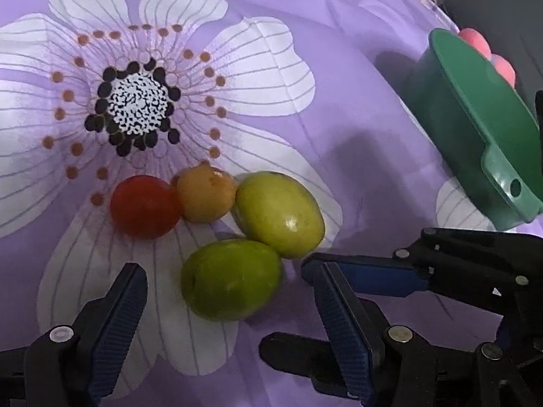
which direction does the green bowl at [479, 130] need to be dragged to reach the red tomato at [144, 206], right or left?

Left

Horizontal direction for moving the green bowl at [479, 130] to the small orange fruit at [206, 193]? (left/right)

Left

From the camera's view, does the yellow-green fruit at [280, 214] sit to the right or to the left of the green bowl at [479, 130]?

Left

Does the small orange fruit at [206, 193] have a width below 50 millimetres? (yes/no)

Yes

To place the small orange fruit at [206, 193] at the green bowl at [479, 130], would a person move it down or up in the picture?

Up

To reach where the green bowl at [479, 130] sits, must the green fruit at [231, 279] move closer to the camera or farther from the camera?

Farther

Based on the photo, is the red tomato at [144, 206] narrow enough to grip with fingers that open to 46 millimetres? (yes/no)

Yes

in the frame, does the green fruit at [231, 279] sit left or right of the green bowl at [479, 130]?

Left

